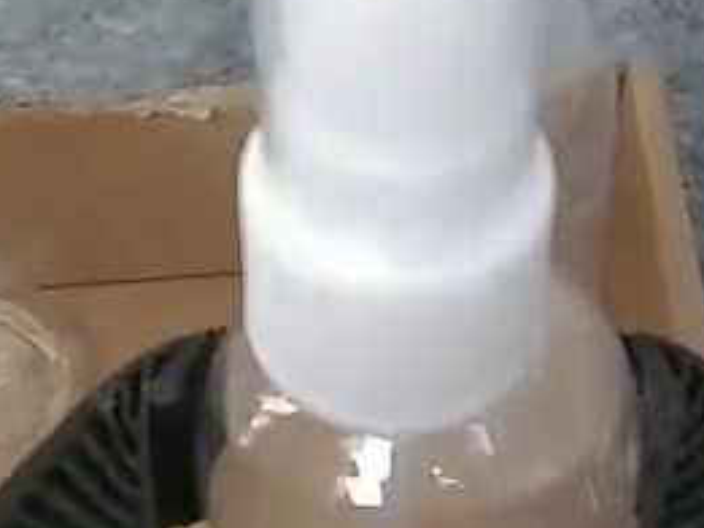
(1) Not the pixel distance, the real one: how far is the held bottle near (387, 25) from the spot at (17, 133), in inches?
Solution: The distance separating the held bottle near (387, 25) and the spot at (17, 133) is roughly 4.9 in.
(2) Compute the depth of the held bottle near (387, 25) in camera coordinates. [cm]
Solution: The depth of the held bottle near (387, 25) is 8.2 cm.
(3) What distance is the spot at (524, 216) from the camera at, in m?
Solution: Seen from the camera, the spot at (524, 216) lies at a depth of 0.095 m.
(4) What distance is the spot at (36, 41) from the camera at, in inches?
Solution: The z-distance from the camera to the spot at (36, 41) is 10.7 in.
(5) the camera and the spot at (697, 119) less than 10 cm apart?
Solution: no
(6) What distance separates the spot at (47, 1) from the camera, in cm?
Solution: The z-distance from the camera to the spot at (47, 1) is 27.7 cm.
